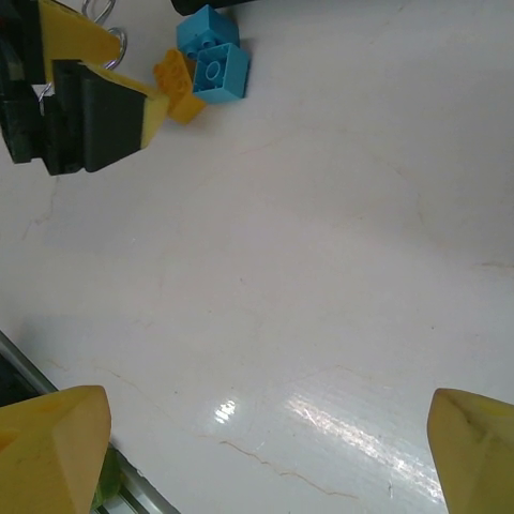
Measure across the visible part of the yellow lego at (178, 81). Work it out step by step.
True span ≈ 5.3 cm
Edge pixels: (168, 50), (192, 119)
Span in the image = √((192 - 168)² + (119 - 50)²) = 73 px
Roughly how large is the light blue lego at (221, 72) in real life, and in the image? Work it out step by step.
True span ≈ 3.8 cm
Edge pixels: (216, 103), (226, 44)
Span in the image = √((226 - 216)² + (103 - 44)²) = 60 px
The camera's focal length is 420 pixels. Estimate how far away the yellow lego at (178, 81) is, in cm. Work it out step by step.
Distance = focal length · true span / span in the image = 420 · 5.3 / 73 = 30.5 cm
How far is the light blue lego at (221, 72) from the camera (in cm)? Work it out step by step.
Distance = focal length · true span / span in the image = 420 · 3.8 / 60 = 26.6 cm
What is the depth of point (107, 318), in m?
0.365
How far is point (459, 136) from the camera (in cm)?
20.1
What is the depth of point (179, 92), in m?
0.305
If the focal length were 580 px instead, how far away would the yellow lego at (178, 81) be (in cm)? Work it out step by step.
Distance = focal length · true span / span in the image = 580 · 5.3 / 73 = 42.1 cm
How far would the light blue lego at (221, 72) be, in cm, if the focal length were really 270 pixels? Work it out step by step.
Distance = focal length · true span / span in the image = 270 · 3.8 / 60 = 17.1 cm
